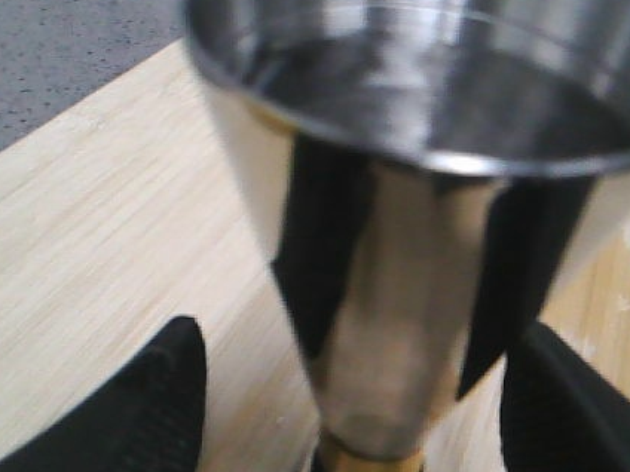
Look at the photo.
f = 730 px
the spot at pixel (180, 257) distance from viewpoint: 8.1 in
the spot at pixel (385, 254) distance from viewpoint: 2.6 in
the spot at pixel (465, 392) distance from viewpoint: 3.9 in
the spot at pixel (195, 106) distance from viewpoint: 10.4 in
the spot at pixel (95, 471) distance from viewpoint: 3.0 in
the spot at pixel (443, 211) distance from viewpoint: 2.4 in
